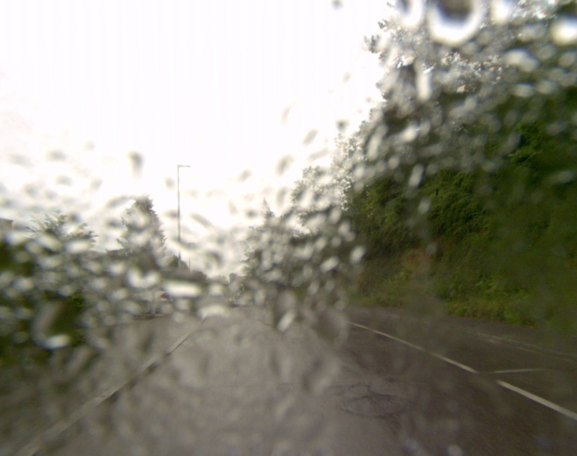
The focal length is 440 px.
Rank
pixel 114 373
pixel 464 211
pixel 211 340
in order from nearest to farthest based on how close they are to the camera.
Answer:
pixel 114 373 → pixel 211 340 → pixel 464 211

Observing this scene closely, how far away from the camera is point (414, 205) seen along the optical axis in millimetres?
22365

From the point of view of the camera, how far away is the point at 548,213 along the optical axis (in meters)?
12.0

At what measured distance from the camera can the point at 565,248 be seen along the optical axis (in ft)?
36.5

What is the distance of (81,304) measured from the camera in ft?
29.3

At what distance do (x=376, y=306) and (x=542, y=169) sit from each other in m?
11.9

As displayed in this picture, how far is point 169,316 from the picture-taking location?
19.4 metres

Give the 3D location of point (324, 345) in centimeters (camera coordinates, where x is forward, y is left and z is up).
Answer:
(1010, -87, -279)

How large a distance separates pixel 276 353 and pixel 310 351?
2.69 feet

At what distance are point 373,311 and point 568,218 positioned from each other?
10185mm

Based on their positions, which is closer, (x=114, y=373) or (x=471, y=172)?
(x=114, y=373)

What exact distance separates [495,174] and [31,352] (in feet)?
46.7

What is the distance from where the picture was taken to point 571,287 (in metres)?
9.48

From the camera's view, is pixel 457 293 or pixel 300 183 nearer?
pixel 457 293

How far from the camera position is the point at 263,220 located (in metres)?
59.6

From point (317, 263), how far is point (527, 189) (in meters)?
22.7

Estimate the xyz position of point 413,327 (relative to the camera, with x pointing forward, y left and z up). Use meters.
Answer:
(13.57, -4.01, -3.19)

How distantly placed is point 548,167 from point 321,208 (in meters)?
33.4

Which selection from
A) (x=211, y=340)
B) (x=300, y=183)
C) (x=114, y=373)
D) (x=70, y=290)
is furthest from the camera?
(x=300, y=183)

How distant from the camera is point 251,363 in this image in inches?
328

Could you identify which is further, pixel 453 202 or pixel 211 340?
pixel 453 202

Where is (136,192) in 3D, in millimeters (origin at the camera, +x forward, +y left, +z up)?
(26190, 8906, 1964)

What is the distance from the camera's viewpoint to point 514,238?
41.9 feet
